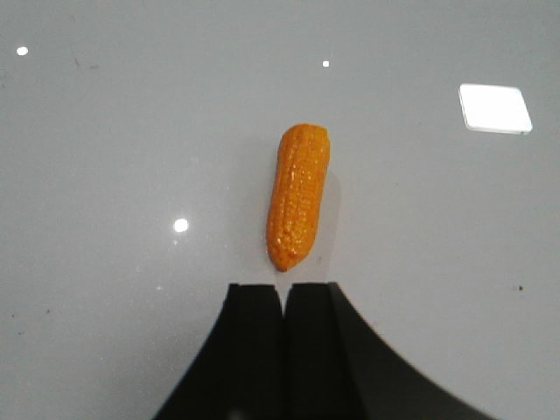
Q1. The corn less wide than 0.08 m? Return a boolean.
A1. true

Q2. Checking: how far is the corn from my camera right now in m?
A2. 0.346 m

